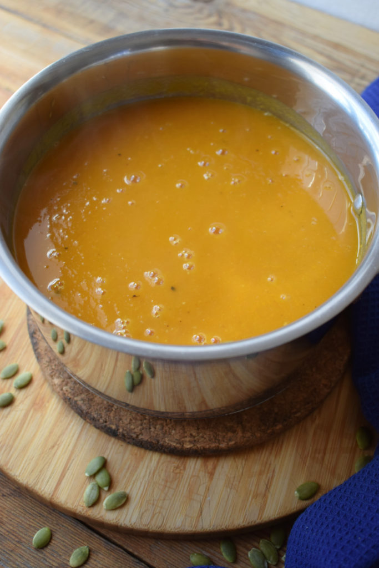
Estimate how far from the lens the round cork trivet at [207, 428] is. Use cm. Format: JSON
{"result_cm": 46.0}
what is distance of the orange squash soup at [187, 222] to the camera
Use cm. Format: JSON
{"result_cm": 48.8}
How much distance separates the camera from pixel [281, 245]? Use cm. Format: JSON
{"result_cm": 48.3}
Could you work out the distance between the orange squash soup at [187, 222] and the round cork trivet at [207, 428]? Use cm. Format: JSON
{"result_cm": 11.3}
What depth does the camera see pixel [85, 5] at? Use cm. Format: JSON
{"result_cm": 61.9}
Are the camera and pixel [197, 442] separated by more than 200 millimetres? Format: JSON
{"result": true}
